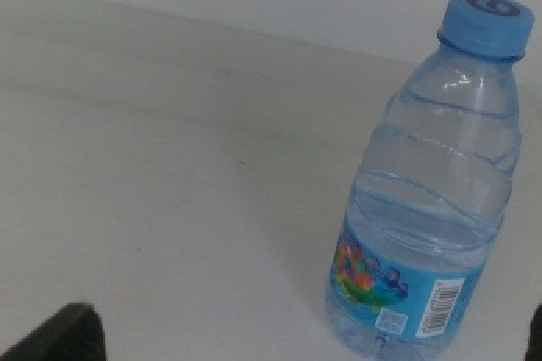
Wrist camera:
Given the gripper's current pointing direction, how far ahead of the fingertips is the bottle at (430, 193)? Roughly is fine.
0.15 m
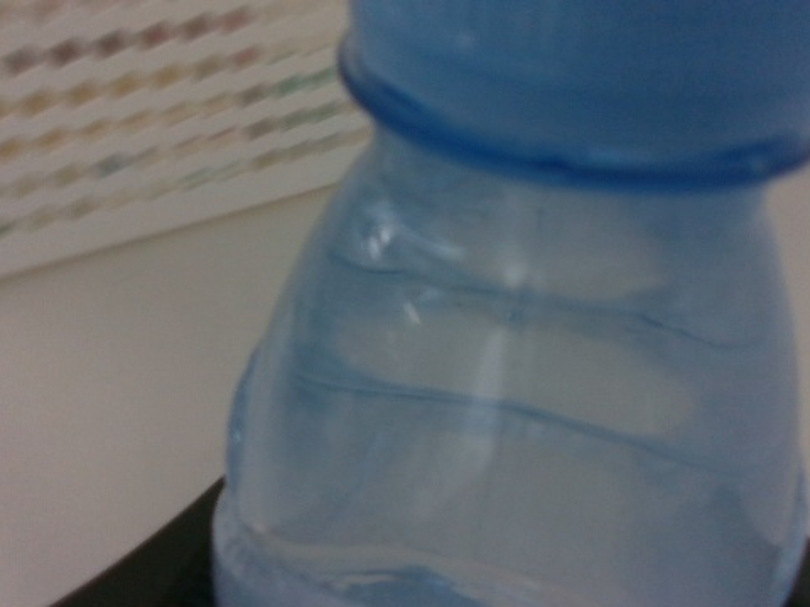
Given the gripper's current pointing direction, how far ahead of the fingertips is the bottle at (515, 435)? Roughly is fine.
0.13 m
